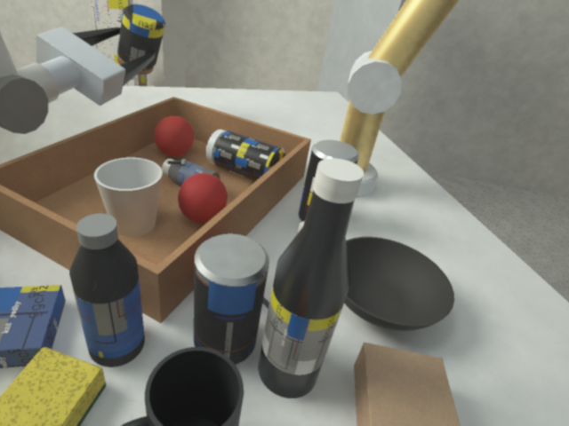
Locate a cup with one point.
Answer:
(130,202)

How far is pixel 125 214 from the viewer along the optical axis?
1.569 ft

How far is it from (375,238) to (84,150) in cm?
46.1

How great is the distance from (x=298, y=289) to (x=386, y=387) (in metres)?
0.14

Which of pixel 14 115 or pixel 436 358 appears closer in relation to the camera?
pixel 436 358

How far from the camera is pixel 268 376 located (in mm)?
361

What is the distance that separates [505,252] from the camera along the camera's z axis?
2.019ft

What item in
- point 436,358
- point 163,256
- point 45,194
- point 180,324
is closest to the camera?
point 436,358

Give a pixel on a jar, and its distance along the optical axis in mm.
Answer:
[140, 35], 697 mm

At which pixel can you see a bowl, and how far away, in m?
(396, 285), 0.511 m

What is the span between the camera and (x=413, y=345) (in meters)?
0.44

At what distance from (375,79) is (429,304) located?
320mm

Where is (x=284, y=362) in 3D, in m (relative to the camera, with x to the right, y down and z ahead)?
(-0.001, 0.130, 0.336)

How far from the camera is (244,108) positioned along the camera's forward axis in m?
0.96

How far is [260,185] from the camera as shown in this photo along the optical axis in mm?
530

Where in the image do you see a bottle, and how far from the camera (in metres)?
(107, 293), 0.302 metres

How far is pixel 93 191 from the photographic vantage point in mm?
580

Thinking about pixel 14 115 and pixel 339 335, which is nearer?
pixel 339 335

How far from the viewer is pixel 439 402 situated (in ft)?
1.13

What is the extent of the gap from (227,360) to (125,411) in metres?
0.13

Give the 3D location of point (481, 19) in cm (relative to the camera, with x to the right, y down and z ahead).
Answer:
(109.0, -108.1, 227.3)
